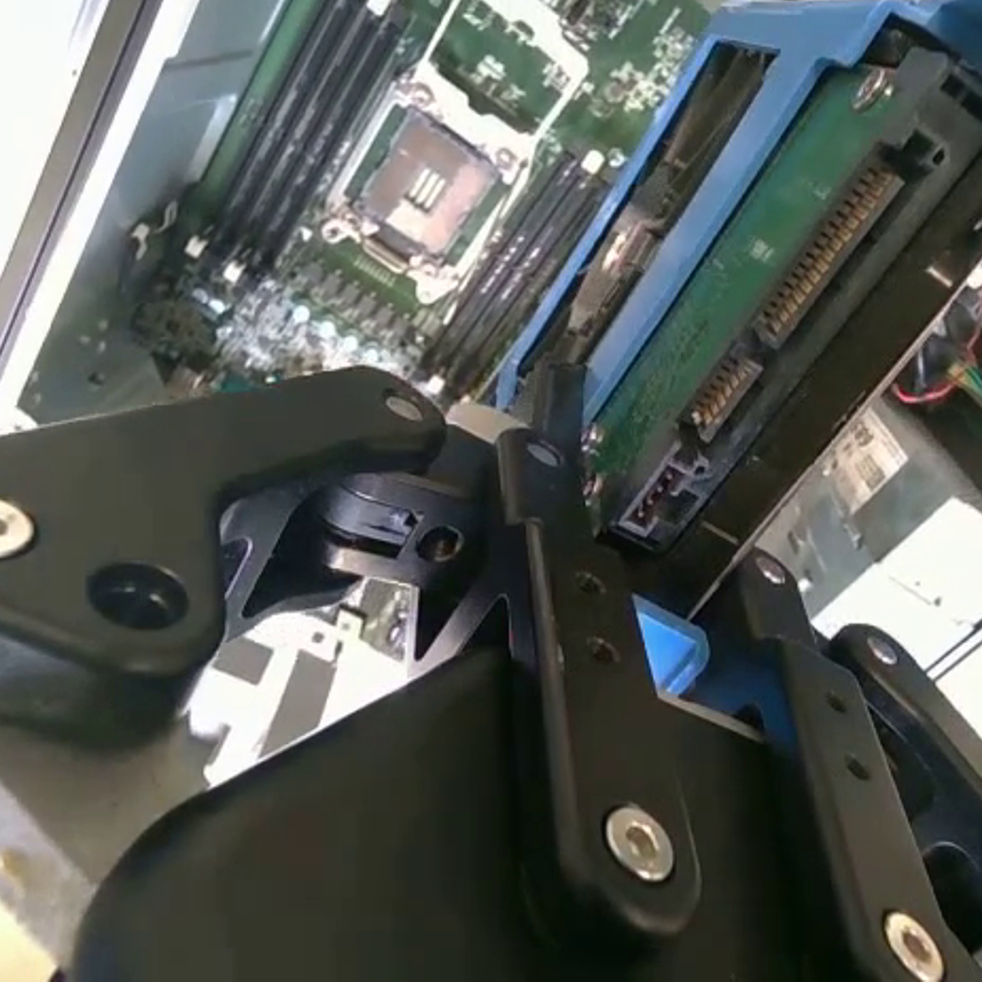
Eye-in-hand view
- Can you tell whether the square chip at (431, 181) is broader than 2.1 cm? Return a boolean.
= true
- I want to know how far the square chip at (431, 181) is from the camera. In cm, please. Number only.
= 42.3
